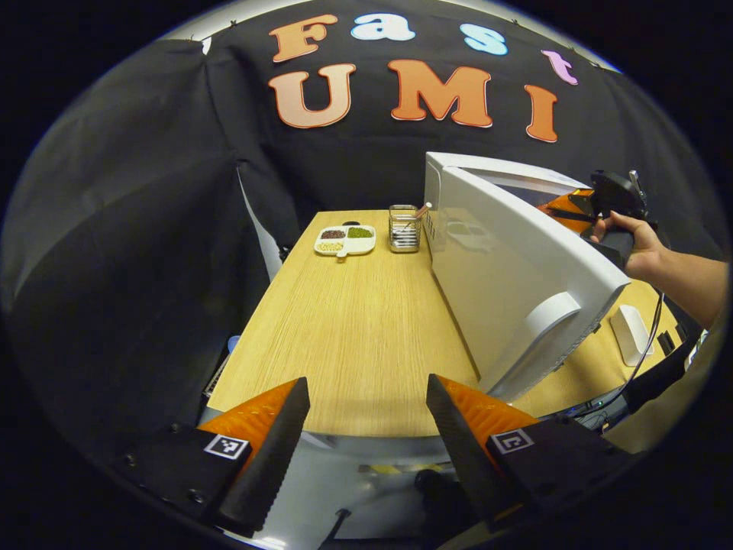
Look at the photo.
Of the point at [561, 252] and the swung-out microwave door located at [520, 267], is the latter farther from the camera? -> Yes.
